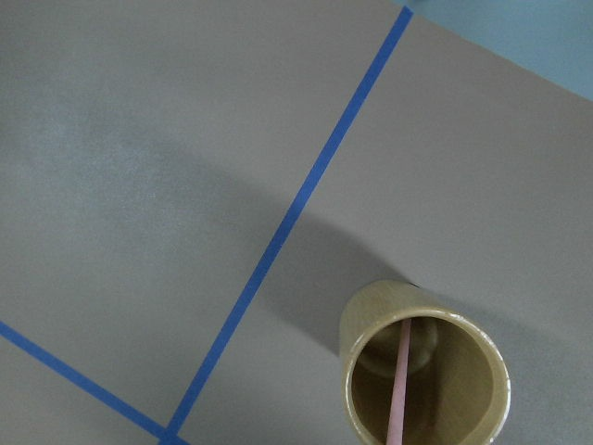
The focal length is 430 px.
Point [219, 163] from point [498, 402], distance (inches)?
~10.1 inches.

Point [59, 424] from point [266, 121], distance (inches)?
~11.9 inches.

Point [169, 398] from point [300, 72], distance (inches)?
~11.2 inches.

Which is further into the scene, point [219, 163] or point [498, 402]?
Point [219, 163].

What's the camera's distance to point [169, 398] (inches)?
~13.6 inches.

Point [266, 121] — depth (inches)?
~13.8 inches.

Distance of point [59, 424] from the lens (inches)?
~13.9 inches.

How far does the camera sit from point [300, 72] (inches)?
~13.7 inches.

